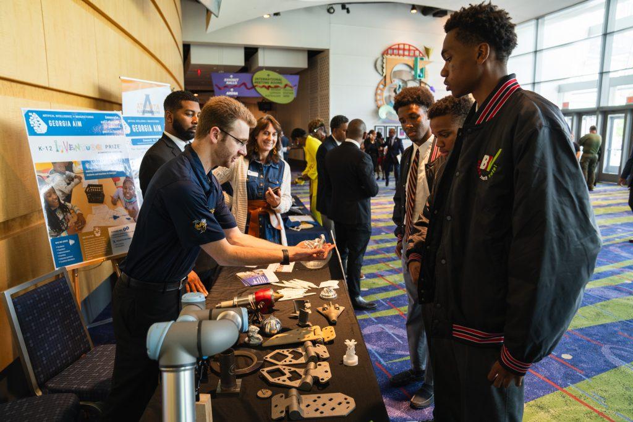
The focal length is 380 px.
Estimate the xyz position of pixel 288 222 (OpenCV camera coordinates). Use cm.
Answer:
(-31, 13, 431)

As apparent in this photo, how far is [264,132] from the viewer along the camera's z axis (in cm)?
302

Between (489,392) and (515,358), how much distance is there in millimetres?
185

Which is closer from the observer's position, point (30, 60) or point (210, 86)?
point (30, 60)

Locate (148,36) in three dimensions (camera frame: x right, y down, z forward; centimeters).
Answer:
(-207, -214, 472)

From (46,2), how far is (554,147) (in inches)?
106

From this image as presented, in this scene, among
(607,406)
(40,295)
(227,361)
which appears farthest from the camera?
(607,406)

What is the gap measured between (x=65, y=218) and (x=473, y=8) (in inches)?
97.9

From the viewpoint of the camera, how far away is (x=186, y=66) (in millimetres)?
15312

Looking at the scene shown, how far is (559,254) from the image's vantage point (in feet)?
3.25

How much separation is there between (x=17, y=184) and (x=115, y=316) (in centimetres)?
98

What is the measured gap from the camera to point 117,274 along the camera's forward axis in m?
3.14

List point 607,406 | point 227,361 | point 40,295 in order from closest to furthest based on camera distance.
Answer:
point 227,361 < point 40,295 < point 607,406

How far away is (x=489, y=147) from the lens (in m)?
1.14

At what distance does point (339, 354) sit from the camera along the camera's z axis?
4.61 ft

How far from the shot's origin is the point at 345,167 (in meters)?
3.54

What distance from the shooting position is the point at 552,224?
986 mm

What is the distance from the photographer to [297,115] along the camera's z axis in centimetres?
1806

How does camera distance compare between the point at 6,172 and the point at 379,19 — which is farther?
the point at 379,19

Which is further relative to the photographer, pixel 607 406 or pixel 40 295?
pixel 607 406

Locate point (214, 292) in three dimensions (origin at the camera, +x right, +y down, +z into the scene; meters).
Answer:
(-0.54, 0.43, 2.03)

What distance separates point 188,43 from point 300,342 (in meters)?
13.1

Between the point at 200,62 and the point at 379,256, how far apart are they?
34.3 feet
